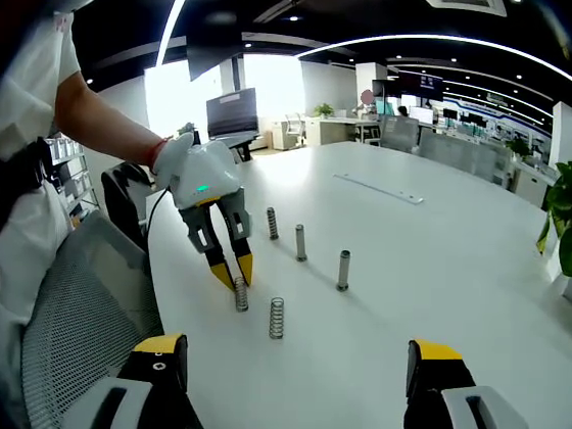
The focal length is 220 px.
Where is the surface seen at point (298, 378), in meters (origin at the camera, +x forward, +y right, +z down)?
(0.166, 0.012, 0.157)

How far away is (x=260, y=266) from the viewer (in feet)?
1.066

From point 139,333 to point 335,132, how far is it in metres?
4.289

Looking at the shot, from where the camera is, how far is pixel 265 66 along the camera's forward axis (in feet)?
13.573

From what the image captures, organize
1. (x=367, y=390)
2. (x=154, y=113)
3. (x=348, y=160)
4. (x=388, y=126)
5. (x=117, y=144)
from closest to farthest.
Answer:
(x=367, y=390), (x=117, y=144), (x=348, y=160), (x=388, y=126), (x=154, y=113)

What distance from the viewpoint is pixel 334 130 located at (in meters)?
3.925

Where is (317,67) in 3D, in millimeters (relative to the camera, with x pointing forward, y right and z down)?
(4747, 776, -3907)

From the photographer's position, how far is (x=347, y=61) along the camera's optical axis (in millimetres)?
5016

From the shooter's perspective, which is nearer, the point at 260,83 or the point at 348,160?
the point at 348,160

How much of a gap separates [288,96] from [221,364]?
5.399 meters

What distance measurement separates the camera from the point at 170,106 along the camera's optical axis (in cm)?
336.2

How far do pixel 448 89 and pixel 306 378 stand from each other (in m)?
6.189

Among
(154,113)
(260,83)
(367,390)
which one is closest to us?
(367,390)

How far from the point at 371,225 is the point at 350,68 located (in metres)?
6.768

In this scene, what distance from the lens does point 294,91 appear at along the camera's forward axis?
4690 mm

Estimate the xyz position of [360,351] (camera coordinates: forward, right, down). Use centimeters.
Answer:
(18.4, 7.8, 14.2)

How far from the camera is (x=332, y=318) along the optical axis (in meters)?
0.229

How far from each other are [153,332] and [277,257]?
0.229 m

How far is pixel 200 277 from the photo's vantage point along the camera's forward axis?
311 mm

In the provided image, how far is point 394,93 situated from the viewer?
3027 millimetres

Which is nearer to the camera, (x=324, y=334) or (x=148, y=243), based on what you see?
(x=324, y=334)

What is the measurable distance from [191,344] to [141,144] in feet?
0.891

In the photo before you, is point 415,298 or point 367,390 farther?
point 415,298
